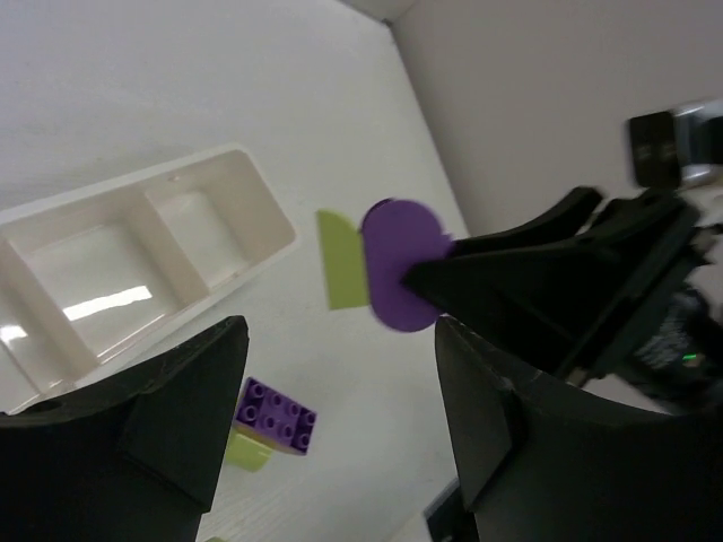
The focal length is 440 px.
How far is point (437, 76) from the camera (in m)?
0.80
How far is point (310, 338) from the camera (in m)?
0.42
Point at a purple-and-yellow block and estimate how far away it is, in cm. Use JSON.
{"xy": [277, 416], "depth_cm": 30.3}
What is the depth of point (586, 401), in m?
0.08
